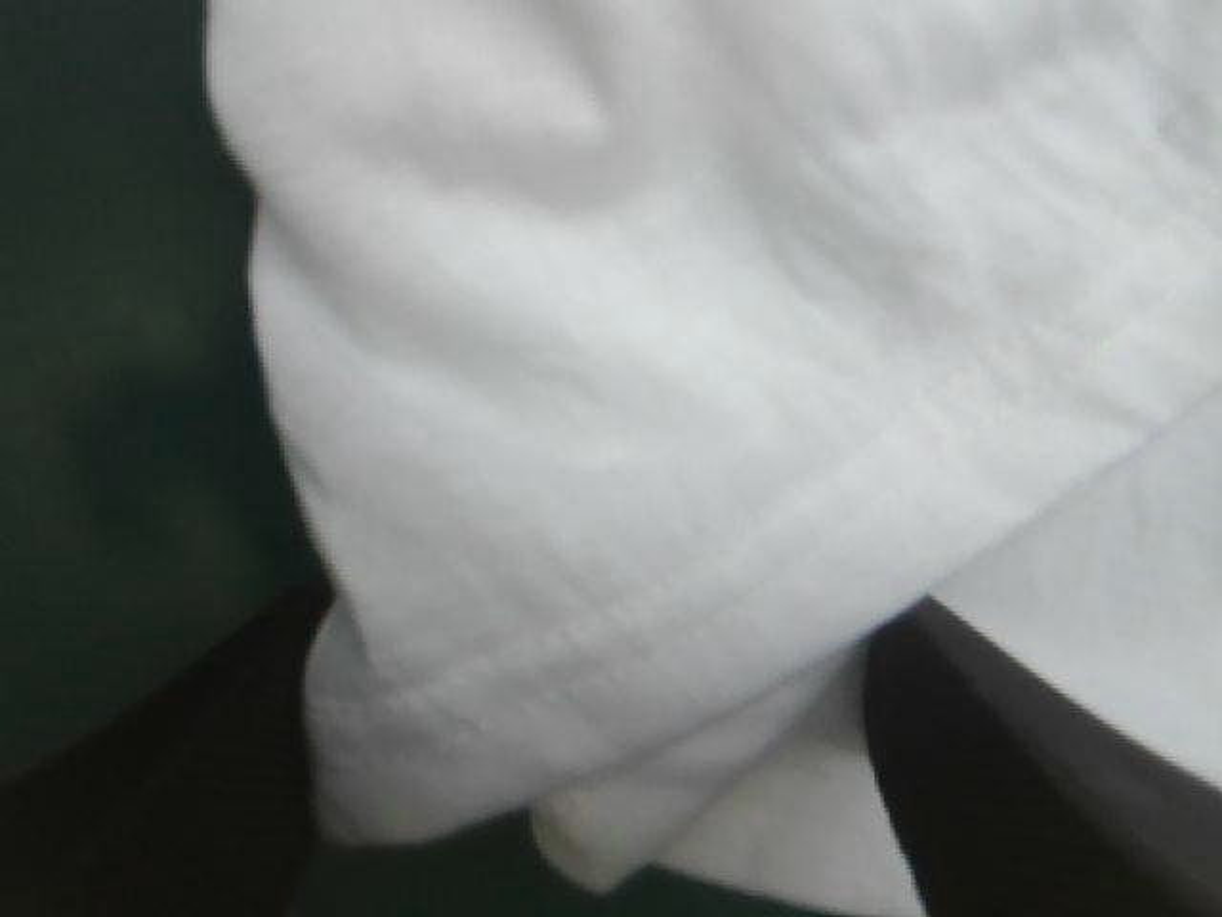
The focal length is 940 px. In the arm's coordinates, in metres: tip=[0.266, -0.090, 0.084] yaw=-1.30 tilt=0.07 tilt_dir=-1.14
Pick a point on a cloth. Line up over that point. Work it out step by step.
Cloth: pixel (690, 329)
Where the gripper would land: (616, 659)
Gap right in the picture: about 0.010 m
Gap up in the picture: about 0.043 m
Picture right, in the arm's axes = (cos(yaw), sin(yaw)) = (cos(-1.30), sin(-1.30)) = (0.267, -0.964)
Picture up, in the arm's axes = (-sin(yaw), cos(yaw)) = (0.964, 0.267)
Move = gap right * picture right + gap up * picture up = 0.010 * (0.267, -0.964) + 0.043 * (0.964, 0.267) = (0.044, 0.002) m
New position = tip + move = (0.266, -0.090) + (0.044, 0.002) = (0.310, -0.088) m
Distance to move = sqrt(0.044^2 + 0.002^2) = 0.044 m
Already lined up (within 0.02 m)? 0.044 >= 0.02, so no
